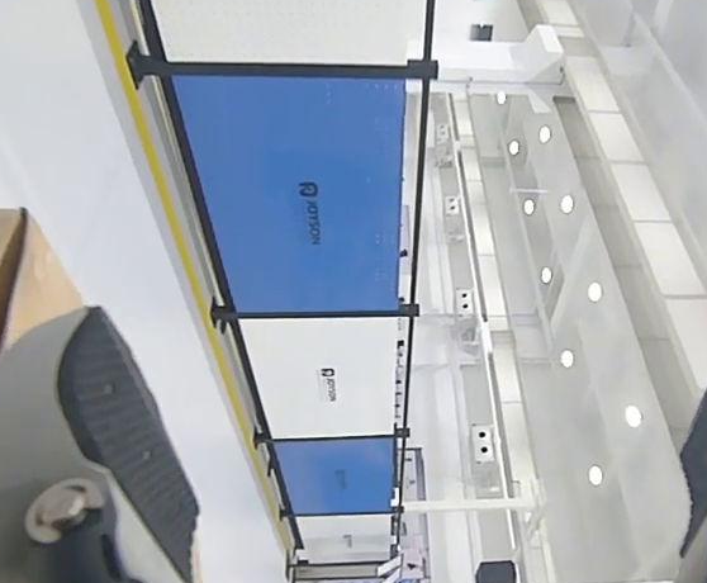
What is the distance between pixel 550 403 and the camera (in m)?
6.492

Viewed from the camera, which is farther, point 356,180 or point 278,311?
point 278,311

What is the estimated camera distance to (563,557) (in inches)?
232.95

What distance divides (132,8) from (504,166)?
5.785 m

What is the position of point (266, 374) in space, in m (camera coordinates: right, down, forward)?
(-0.550, 0.537, 3.962)

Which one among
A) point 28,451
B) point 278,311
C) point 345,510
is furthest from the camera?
point 345,510

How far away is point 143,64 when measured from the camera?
2.485m

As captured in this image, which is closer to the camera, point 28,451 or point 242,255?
point 28,451

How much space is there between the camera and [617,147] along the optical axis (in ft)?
20.060

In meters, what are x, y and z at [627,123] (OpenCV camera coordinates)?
(2.911, -1.795, 6.267)

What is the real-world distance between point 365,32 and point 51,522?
8.260 ft

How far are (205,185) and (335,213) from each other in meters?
0.613

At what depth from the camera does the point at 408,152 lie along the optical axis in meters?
3.122

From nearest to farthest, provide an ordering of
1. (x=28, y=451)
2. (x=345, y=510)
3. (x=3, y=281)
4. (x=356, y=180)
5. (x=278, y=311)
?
(x=28, y=451) < (x=3, y=281) < (x=356, y=180) < (x=278, y=311) < (x=345, y=510)

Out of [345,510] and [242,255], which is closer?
[242,255]

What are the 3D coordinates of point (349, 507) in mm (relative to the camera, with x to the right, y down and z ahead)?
(-36, 1915, 5295)

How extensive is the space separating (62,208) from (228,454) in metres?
2.289

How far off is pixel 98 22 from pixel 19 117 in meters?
0.651

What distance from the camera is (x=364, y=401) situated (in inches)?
164.08

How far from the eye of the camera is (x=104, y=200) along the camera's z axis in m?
2.254

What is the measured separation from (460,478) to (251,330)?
347.4 centimetres

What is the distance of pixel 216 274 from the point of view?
3.332 meters

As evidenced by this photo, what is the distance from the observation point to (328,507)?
5.283 meters
